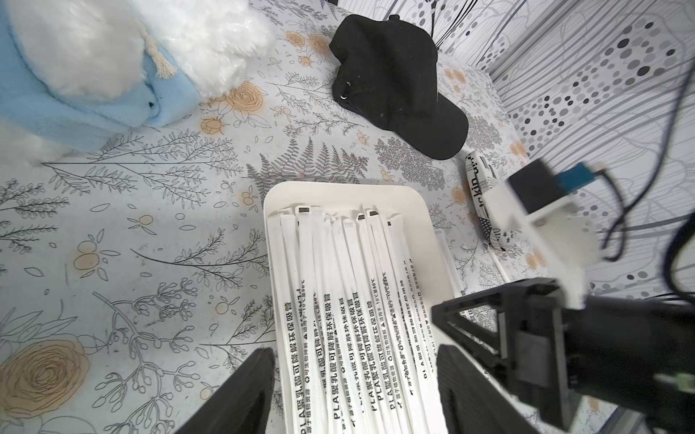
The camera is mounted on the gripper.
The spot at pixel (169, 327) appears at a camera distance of 7.0 inches.
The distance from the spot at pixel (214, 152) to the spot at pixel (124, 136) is 2.6 inches.
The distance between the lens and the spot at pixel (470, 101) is 21.2 inches.
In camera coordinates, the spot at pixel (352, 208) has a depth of 10.9 inches.
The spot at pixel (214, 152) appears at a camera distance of 9.4 inches.
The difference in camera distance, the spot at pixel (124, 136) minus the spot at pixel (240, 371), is 5.1 inches.
